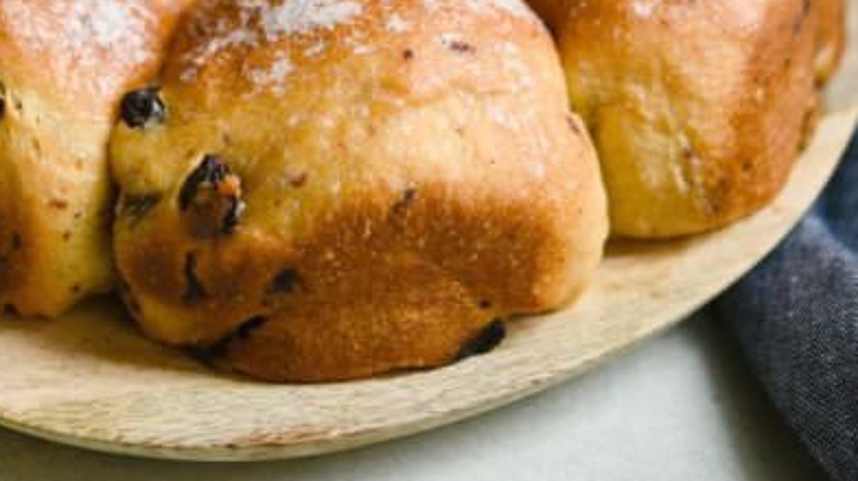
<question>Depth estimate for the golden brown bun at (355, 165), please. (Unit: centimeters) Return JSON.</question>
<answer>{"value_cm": 44.5}</answer>
